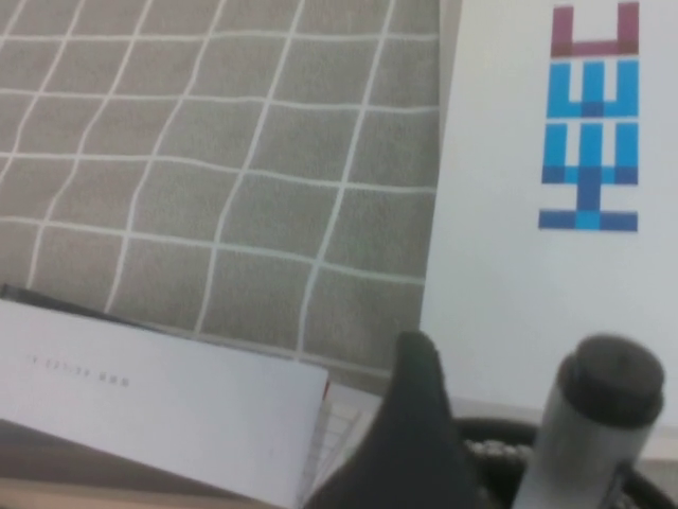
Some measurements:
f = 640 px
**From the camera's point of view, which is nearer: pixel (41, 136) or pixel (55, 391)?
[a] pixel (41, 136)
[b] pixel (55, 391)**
b

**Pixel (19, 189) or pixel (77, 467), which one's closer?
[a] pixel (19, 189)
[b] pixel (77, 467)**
b

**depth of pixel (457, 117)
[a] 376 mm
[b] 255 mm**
b

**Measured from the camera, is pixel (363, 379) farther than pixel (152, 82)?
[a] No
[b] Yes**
a

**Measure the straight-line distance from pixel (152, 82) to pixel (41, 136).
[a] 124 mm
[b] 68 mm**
b

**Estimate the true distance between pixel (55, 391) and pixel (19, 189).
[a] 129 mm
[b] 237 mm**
a

